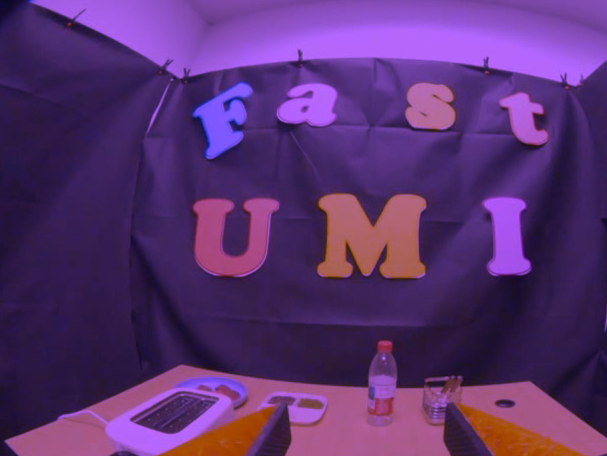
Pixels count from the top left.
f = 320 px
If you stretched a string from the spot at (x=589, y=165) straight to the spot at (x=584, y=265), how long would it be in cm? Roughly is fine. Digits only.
45

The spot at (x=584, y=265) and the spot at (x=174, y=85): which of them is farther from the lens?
spot at (x=174, y=85)

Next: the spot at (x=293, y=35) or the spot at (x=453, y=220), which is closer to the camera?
spot at (x=453, y=220)

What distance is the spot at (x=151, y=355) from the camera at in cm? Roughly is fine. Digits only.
104

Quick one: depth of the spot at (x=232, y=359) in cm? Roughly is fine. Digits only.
101

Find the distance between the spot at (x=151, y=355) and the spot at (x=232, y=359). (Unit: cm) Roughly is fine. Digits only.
35

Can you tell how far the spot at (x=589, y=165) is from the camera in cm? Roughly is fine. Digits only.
81

